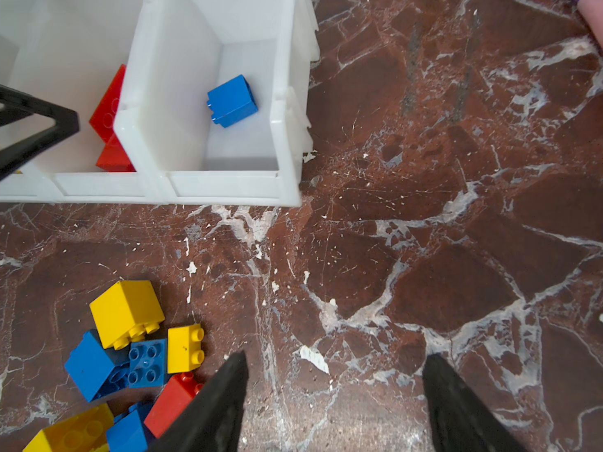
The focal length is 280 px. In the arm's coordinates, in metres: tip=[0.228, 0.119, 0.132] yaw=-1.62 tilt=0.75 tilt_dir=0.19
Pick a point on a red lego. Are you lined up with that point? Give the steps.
Red lego: at (182, 387)
Spot straight below the gripper: (369, 321)
Offset right in the image: about -0.146 m
Offset up in the image: about -0.048 m
Image right, in the arm's axes = (cos(yaw), sin(yaw)) = (cos(-1.62), sin(-1.62)) = (-0.049, -0.999)
Image up, in the arm's axes = (-sin(yaw), cos(yaw)) = (0.999, -0.049)
Move = offset right * image right + offset up * image up = -0.146 * (-0.049, -0.999) + (-0.048) * (0.999, -0.049) = (-0.041, 0.148) m
Target = tip + move = (0.228, 0.119) + (-0.041, 0.148) = (0.187, 0.267) m
Distance to move = sqrt((-0.041)^2 + 0.148^2) = 0.154 m
Lined up (within 0.02 m)? 0.154 >= 0.02, so no
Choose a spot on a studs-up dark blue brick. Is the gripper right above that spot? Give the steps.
Studs-up dark blue brick: at (148, 352)
Spot straight below the gripper: (369, 321)
Offset right in the image: about -0.174 m
Offset up in the image: about -0.025 m
Image right, in the arm's axes = (cos(yaw), sin(yaw)) = (cos(-1.62), sin(-1.62)) = (-0.049, -0.999)
Image up, in the arm's axes = (-sin(yaw), cos(yaw)) = (0.999, -0.049)
Move = offset right * image right + offset up * image up = -0.174 * (-0.049, -0.999) + (-0.025) * (0.999, -0.049) = (-0.016, 0.175) m
Target = tip + move = (0.228, 0.119) + (-0.016, 0.175) = (0.212, 0.294) m
Distance to move = sqrt((-0.016)^2 + 0.175^2) = 0.176 m
Lined up (within 0.02 m)? 0.176 >= 0.02, so no
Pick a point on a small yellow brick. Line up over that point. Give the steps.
Small yellow brick: at (184, 353)
Spot straight below the gripper: (369, 321)
Offset right in the image: about -0.147 m
Offset up in the image: about -0.025 m
Image right, in the arm's axes = (cos(yaw), sin(yaw)) = (cos(-1.62), sin(-1.62)) = (-0.049, -0.999)
Image up, in the arm's axes = (-sin(yaw), cos(yaw)) = (0.999, -0.049)
Move = offset right * image right + offset up * image up = -0.147 * (-0.049, -0.999) + (-0.025) * (0.999, -0.049) = (-0.018, 0.148) m
Target = tip + move = (0.228, 0.119) + (-0.018, 0.148) = (0.210, 0.267) m
Distance to move = sqrt((-0.018)^2 + 0.148^2) = 0.149 m
Already lined up (within 0.02 m)? 0.149 >= 0.02, so no
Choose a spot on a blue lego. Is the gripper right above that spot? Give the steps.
Blue lego: at (231, 99)
Spot straight below the gripper: (369, 321)
Offset right in the image: about -0.124 m
Offset up in the image: about 0.184 m
Image right, in the arm's axes = (cos(yaw), sin(yaw)) = (cos(-1.62), sin(-1.62)) = (-0.049, -0.999)
Image up, in the arm's axes = (-sin(yaw), cos(yaw)) = (0.999, -0.049)
Move = offset right * image right + offset up * image up = -0.124 * (-0.049, -0.999) + 0.184 * (0.999, -0.049) = (0.190, 0.115) m
Target = tip + move = (0.228, 0.119) + (0.190, 0.115) = (0.418, 0.234) m
Distance to move = sqrt(0.190^2 + 0.115^2) = 0.222 m
Lined up (within 0.02 m)? 0.222 >= 0.02, so no
